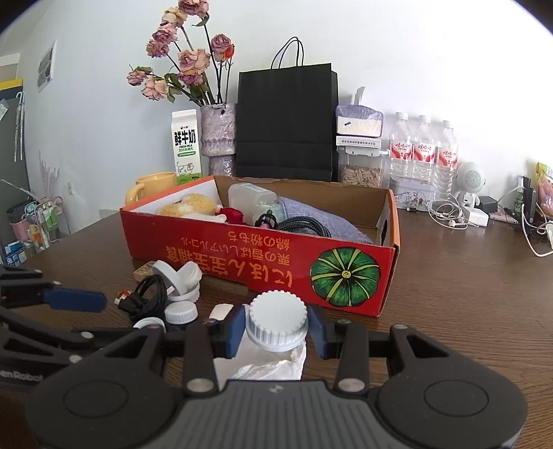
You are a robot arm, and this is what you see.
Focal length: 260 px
### Which is the more distant of the surface at (449, 174) and the surface at (408, 336)? Format: JSON
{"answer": "surface at (449, 174)"}

### Which is the more distant of the surface at (404, 206) and the surface at (266, 268)? Format: JSON
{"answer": "surface at (404, 206)"}

### Which is the more distant of the surface at (441, 220) and the surface at (401, 236)? Format: JSON
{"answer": "surface at (441, 220)"}

